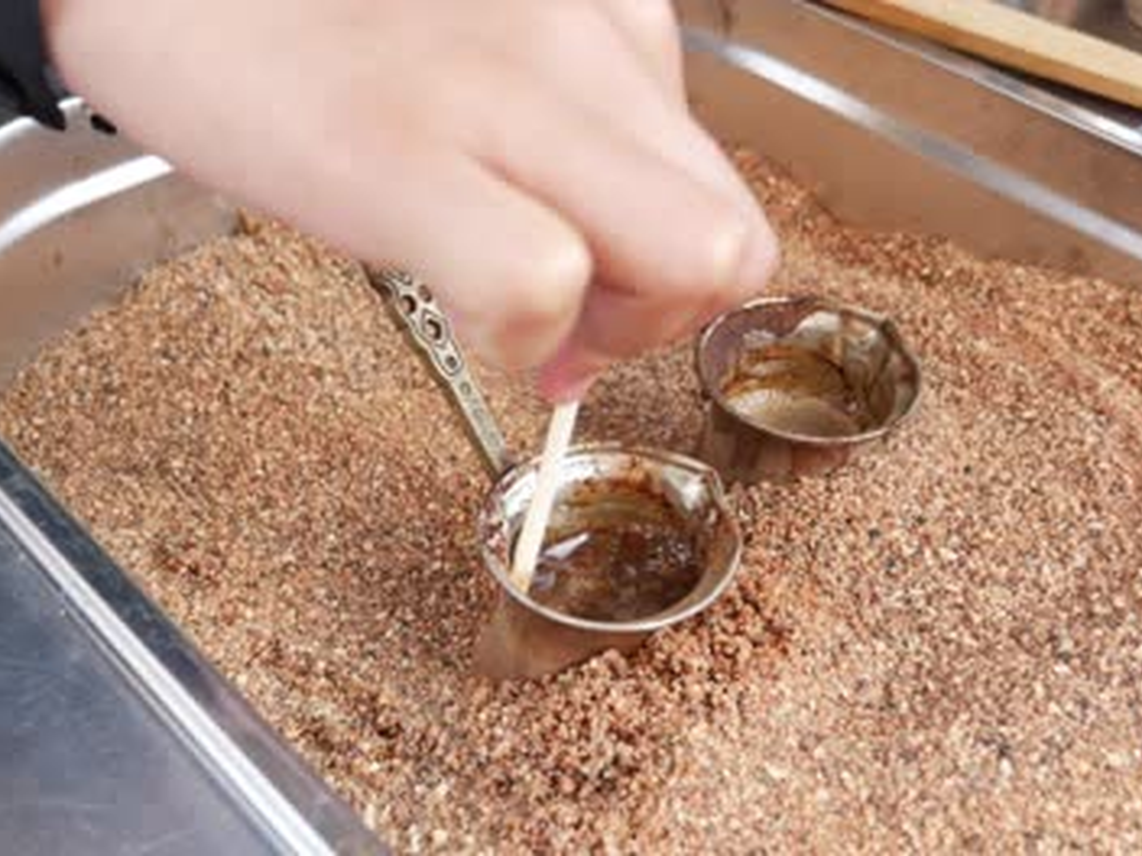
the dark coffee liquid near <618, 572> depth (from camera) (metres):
0.54
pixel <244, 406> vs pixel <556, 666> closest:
pixel <556, 666>
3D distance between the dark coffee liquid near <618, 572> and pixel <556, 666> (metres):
0.04
